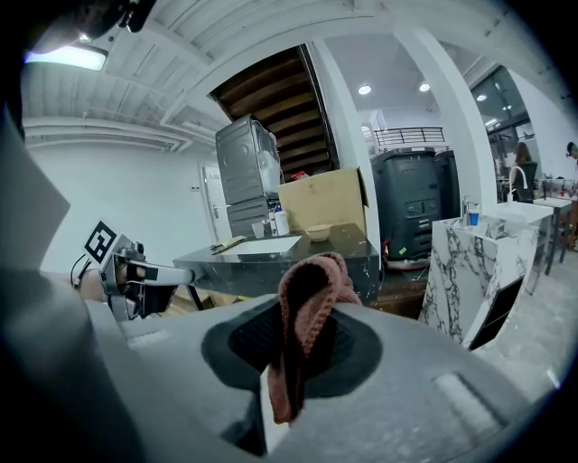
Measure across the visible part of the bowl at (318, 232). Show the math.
Real size ≈ 9.9 cm
Edges: (306, 235), (330, 231)
Size in the image = √((330 - 306)² + (235 - 231)²) = 24 px
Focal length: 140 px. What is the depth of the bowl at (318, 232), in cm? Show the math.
Depth = focal length × real size / size in the image = 140 × 9.9 / 24 = 57.8 cm
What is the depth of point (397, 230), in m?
0.969
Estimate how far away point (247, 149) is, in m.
1.157
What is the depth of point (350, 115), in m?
0.811
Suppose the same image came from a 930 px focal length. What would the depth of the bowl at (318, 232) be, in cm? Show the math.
Depth = focal length × real size / size in the image = 930 × 9.9 / 24 = 383.6 cm
